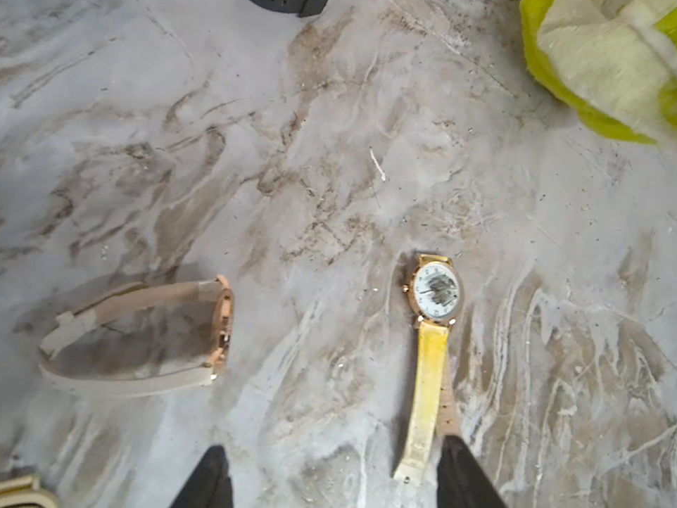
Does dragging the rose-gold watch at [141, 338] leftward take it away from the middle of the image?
yes
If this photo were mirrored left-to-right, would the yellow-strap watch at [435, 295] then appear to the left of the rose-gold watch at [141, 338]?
yes
